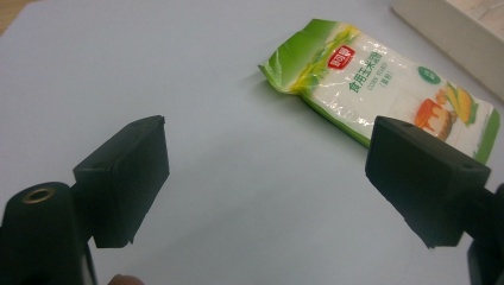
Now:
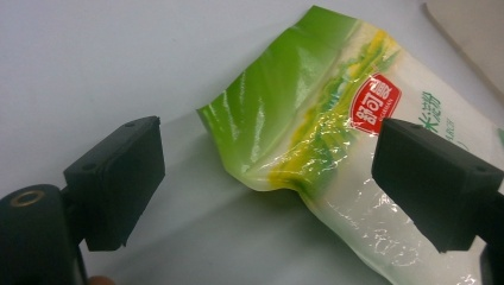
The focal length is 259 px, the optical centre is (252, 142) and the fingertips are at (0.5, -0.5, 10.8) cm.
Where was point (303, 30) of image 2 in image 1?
[306, 31]
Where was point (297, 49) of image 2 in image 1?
[302, 40]
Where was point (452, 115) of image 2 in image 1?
[387, 60]
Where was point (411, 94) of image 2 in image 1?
[362, 52]
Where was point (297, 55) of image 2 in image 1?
[302, 42]
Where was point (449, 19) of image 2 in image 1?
[405, 12]
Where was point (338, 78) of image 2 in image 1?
[322, 50]
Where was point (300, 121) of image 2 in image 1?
[303, 68]
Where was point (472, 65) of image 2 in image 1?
[423, 37]
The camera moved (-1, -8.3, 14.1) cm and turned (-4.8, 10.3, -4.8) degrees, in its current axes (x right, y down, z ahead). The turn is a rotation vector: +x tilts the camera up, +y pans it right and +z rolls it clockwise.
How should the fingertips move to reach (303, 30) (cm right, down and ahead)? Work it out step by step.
Same point in image 1: (306, 31)
Lens distortion: small
With the camera's turn undone = (306, 31) rotated by (4.8, -10.3, 4.8) degrees = (270, 11)
Shift in x = 270 - 303 = -33 px
Pixels from centre = 270 - 252 = 18 px
Depth = (focal length × move right - pixels from centre × move ahead) / shift = (259 × (-1) - 18 × 14.1) / (-33) = (-259 - 253.8) / (-33) = -512.8 / (-33) = 15.5 cm
Right of the camera = (x - centre x) × depth / focal length = (303 - 252) × 15.5 / 259 = 3.1 cm
Down from the camera = (y - centre y) × depth / focal length = (30 - 142) × 15.5 / 259 = -6.7 cm
Offset = (right, down, depth) - fingertips = (3.1, -6.7, 15.5) - (0.5, -0.5, 10.8) = (2.6, -6.2, 4.7) cm
Would closing now pinch that exact spot? no
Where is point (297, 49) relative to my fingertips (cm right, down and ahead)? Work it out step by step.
Same point in image 1: (302, 40)
Lens distortion: small
With the camera's turn undone = (302, 40) rotated by (4.8, -10.3, 4.8) degrees = (265, 19)
Shift in x = 265 - 297 = -32 px
Pixels from centre = 265 - 252 = 13 px
Depth = (focal length × move right - pixels from centre × move ahead) / shift = (259 × (-1) - 13 × 14.1) / (-32) = (-259 - 183.3) / (-32) = -442.3 / (-32) = 13.8 cm
Right of the camera = (x - centre x) × depth / focal length = (297 - 252) × 13.8 / 259 = 2.4 cm
Down from the camera = (y - centre y) × depth / focal length = (49 - 142) × 13.8 / 259 = -5.0 cm
Offset = (right, down, depth) - fingertips = (2.4, -5.0, 13.8) - (0.5, -0.5, 10.8) = (1.9, -4.5, 3.0) cm
Would closing now pinch that exact spot? no
